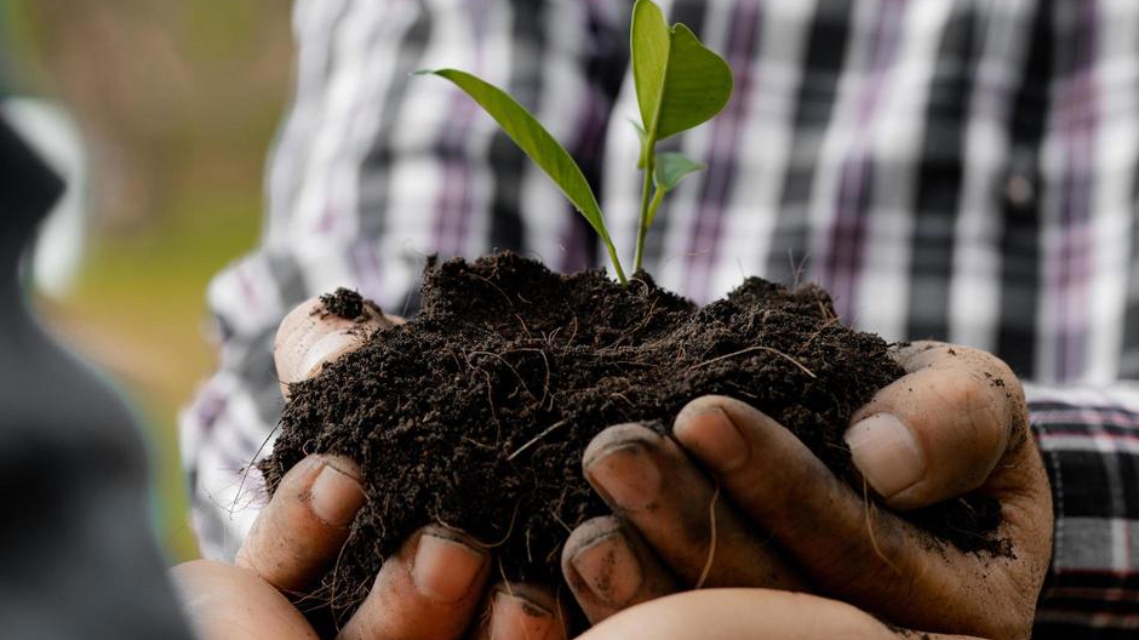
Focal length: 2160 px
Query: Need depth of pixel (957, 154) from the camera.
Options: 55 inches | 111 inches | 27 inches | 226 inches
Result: 27 inches
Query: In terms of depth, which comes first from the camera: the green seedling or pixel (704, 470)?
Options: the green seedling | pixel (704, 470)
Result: pixel (704, 470)
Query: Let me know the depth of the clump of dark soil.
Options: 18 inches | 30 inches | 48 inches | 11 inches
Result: 18 inches
